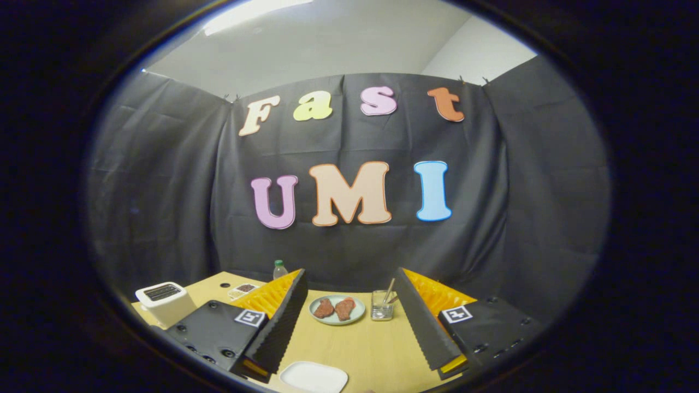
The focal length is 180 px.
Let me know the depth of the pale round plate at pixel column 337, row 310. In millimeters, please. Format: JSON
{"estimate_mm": 528}
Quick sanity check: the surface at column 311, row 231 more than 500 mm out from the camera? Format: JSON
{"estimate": true}
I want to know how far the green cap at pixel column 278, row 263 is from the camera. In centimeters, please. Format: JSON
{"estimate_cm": 57}
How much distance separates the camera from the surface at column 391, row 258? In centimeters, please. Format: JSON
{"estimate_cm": 78}
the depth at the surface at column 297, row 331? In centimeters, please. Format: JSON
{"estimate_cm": 40}
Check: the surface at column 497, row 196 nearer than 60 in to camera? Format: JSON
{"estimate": true}
